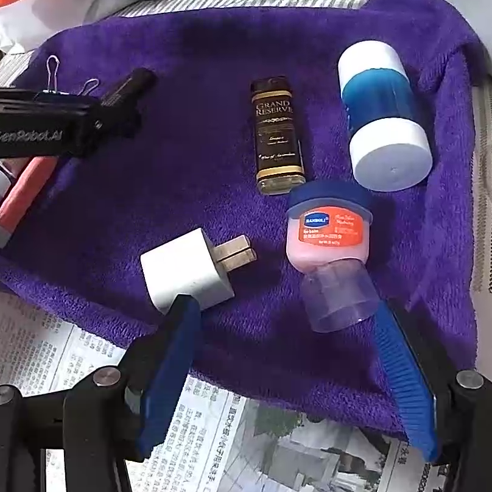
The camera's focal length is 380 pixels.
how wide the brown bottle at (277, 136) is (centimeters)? Roughly 2.2 cm.
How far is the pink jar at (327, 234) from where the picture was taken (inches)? Depth: 5.7 in.
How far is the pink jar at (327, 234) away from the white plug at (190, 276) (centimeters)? Somewhere around 5.4 cm.
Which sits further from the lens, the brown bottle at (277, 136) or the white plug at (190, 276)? The brown bottle.
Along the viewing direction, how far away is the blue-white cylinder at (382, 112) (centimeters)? Approximately 15.4 cm.
